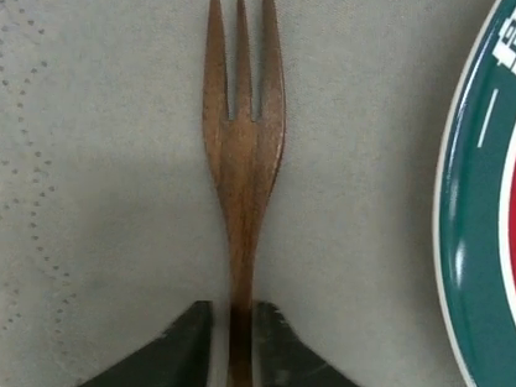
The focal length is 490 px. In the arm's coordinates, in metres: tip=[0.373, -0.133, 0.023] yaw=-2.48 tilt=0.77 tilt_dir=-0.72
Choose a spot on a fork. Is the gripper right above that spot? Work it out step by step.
Fork: pixel (245, 146)
Where the gripper would land: (241, 310)
Offset right in the picture ≈ 0.003 m
Offset up in the picture ≈ 0.050 m
Picture right, in the arm's axes = (cos(yaw), sin(yaw)) = (cos(-2.48), sin(-2.48)) = (-0.789, -0.614)
Picture up, in the arm's axes = (-sin(yaw), cos(yaw)) = (0.614, -0.789)
Move = offset right × picture right + offset up × picture up = 0.003 × (-0.789, -0.614) + 0.050 × (0.614, -0.789) = (0.028, -0.041) m
Target = tip + move = (0.373, -0.133) + (0.028, -0.041) = (0.401, -0.174) m
Distance to move = √(0.028² + (-0.041)²) = 0.050 m
Lined up (within 0.02 m)? 0.050 ≥ 0.02, so no
